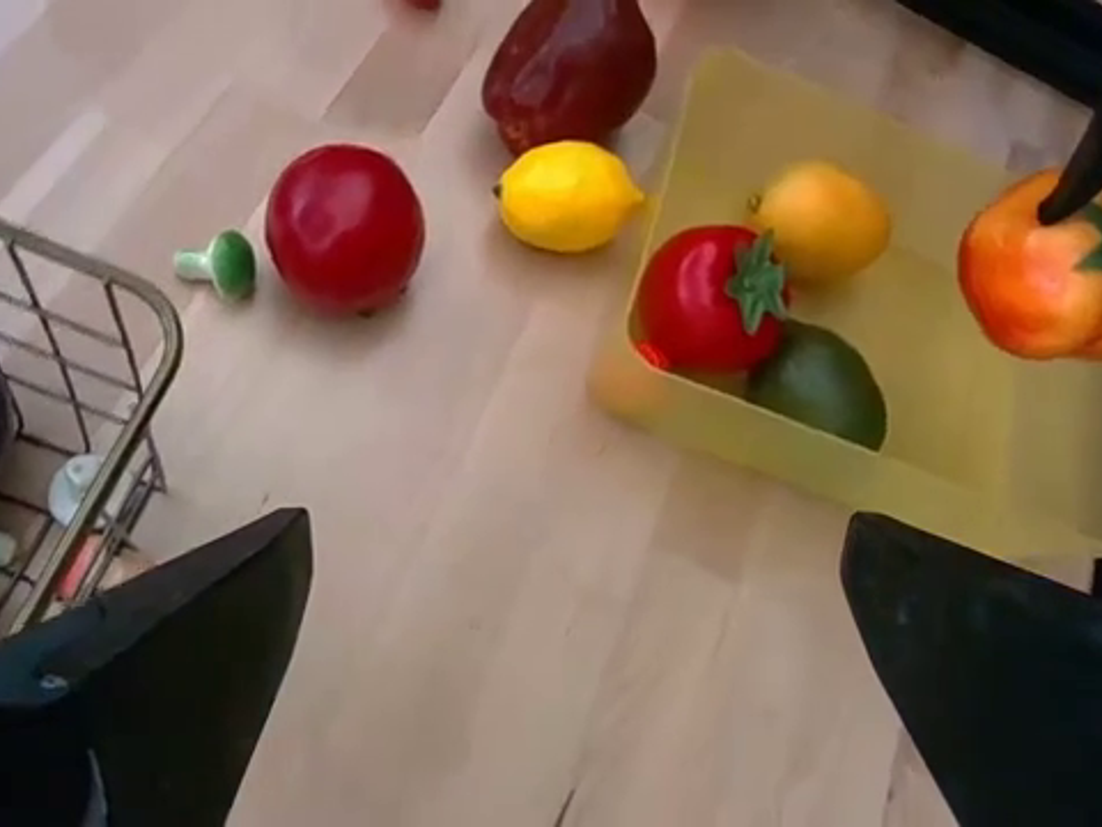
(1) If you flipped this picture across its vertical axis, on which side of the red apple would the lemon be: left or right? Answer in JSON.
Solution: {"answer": "left"}
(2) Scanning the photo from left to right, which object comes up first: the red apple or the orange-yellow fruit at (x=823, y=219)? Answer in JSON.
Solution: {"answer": "the red apple"}
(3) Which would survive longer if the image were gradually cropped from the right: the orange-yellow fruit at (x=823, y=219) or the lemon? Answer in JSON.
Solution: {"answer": "the lemon"}
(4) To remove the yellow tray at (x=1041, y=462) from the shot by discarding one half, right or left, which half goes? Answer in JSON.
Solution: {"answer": "right"}
